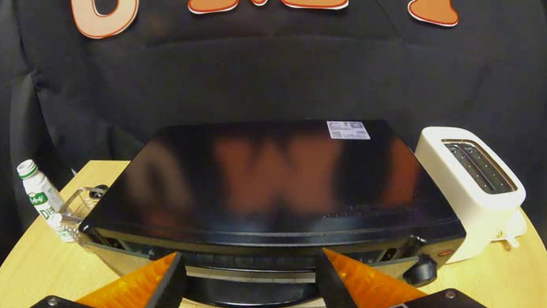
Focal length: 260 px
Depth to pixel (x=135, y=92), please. 620 mm
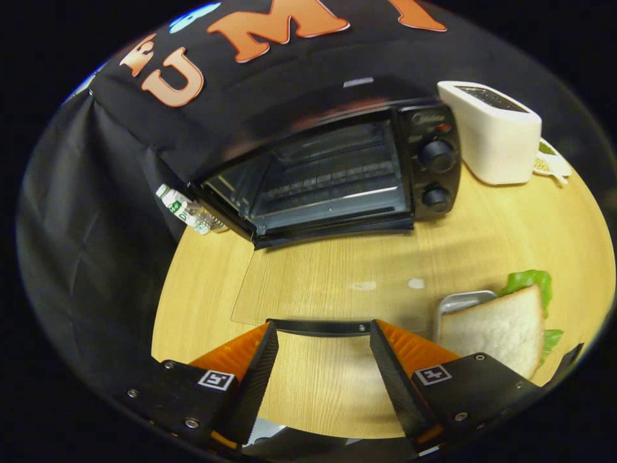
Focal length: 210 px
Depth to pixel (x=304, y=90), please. 502 mm
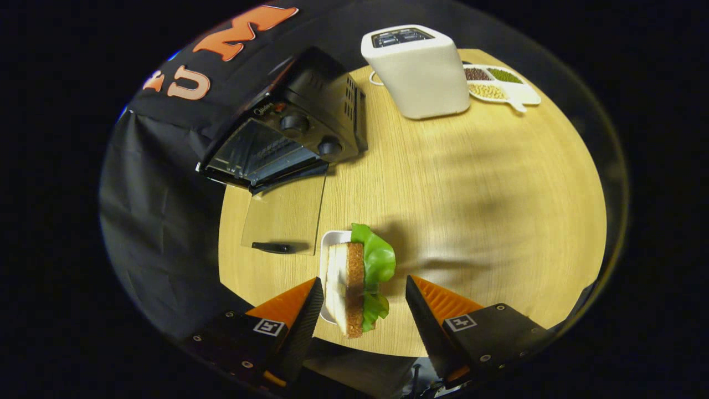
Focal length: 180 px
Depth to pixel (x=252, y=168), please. 402 mm
